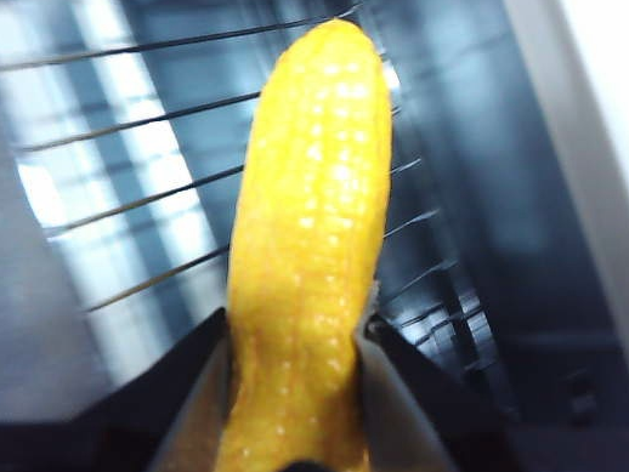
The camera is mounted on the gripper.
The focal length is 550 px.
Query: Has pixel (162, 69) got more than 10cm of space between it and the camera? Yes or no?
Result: yes
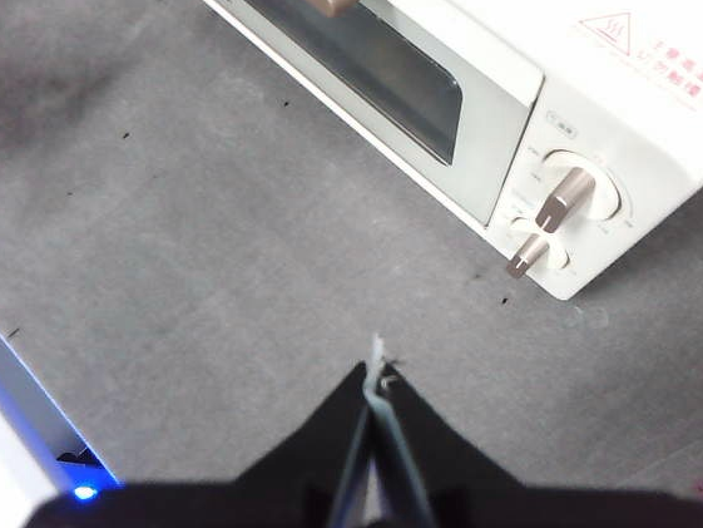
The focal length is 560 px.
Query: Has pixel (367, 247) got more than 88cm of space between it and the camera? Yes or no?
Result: no
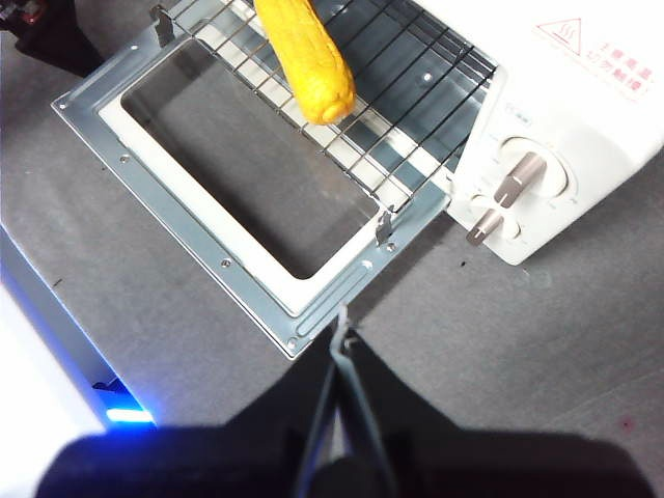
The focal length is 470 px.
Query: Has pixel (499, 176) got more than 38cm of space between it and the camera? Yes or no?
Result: no
